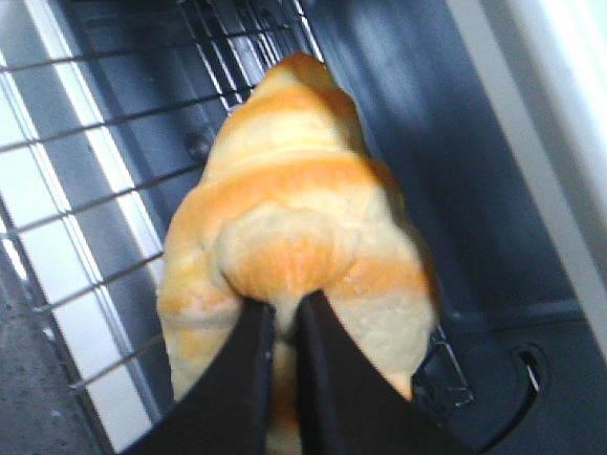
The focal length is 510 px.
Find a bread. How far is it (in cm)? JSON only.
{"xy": [293, 214], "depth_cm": 11.5}
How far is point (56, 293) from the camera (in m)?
0.180
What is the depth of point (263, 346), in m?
0.089
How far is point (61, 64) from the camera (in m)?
0.198
